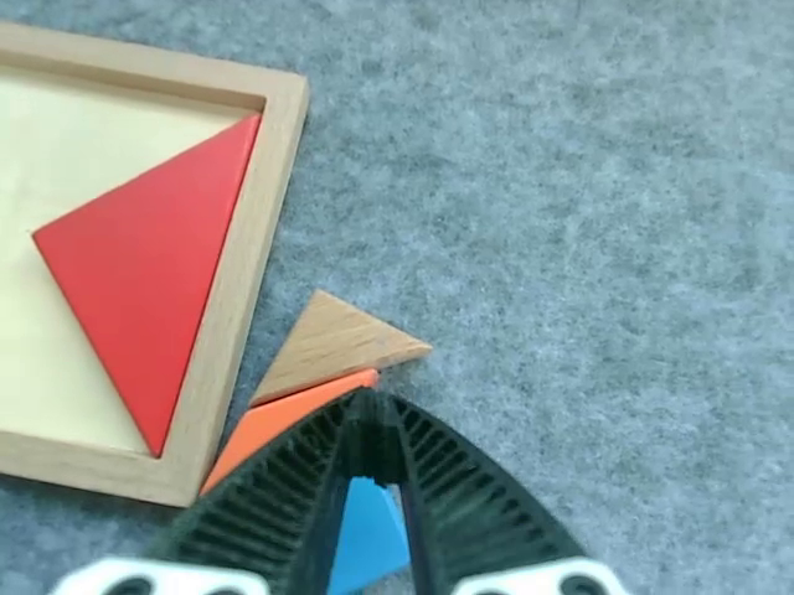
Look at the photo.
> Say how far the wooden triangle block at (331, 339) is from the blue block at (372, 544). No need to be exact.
Approx. 2 inches.
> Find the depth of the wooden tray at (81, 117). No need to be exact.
Approx. 6 inches.
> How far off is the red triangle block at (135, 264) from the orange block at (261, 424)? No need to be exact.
Approx. 2 inches.
